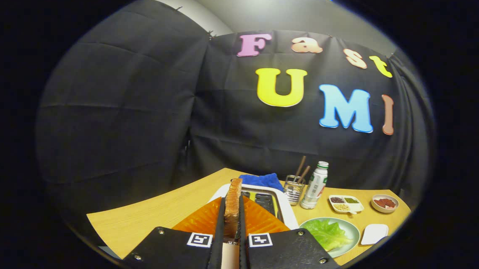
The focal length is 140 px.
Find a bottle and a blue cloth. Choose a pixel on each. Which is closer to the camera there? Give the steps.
Bottle: at (315, 186), depth: about 39.6 cm
Blue cloth: at (262, 180), depth: about 52.3 cm
Depths: 39.6 < 52.3
Closer to the camera: bottle
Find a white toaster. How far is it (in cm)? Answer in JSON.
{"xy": [285, 205], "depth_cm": 18.0}
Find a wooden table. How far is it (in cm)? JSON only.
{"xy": [152, 218], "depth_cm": 28.2}
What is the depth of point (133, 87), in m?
0.54
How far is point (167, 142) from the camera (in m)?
0.86
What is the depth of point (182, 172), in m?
1.02
